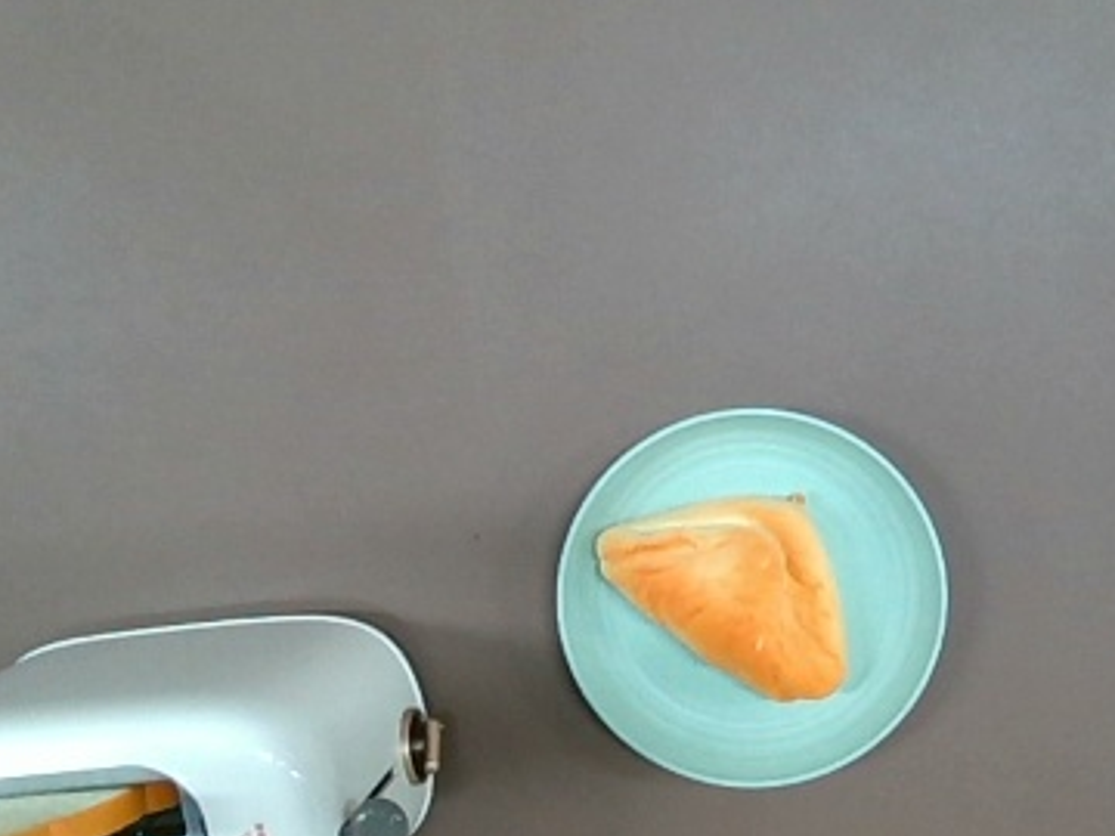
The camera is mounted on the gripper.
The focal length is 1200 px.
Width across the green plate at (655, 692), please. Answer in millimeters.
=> About 201 mm.
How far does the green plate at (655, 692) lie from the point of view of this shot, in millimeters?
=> About 642 mm.
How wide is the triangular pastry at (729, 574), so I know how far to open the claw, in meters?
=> About 0.093 m.
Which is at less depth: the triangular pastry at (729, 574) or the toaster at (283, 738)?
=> The toaster.
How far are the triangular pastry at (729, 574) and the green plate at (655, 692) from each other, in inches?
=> About 3.7 in.
